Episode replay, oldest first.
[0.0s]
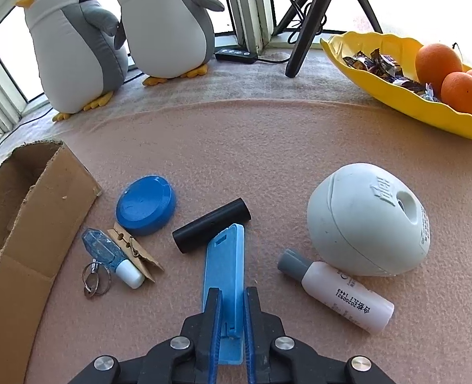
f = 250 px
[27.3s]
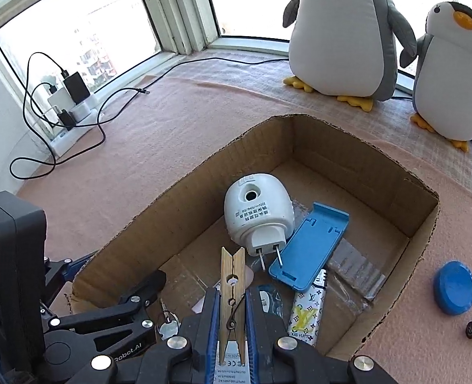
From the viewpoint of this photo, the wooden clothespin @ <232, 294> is 110 mm away.
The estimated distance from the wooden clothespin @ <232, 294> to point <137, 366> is 58 mm.
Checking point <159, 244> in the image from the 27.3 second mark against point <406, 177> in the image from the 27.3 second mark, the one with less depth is point <406, 177> in the image from the 27.3 second mark.
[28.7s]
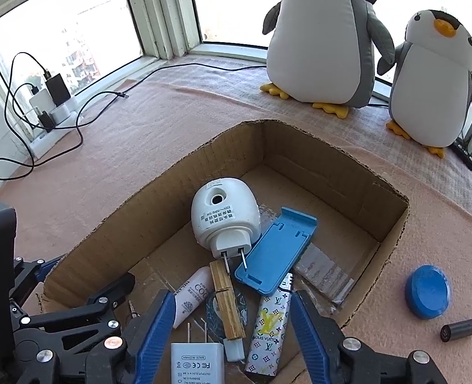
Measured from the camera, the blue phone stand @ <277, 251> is 192 mm away.
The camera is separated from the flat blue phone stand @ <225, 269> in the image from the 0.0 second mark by 128 mm.
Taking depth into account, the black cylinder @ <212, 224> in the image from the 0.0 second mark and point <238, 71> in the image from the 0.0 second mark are 251 mm apart.
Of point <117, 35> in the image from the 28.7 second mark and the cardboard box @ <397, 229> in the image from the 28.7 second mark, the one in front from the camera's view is the cardboard box @ <397, 229> in the image from the 28.7 second mark.
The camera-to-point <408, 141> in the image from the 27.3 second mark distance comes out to 271 mm.
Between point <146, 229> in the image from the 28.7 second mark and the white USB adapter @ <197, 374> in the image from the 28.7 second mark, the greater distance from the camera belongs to point <146, 229> in the image from the 28.7 second mark.
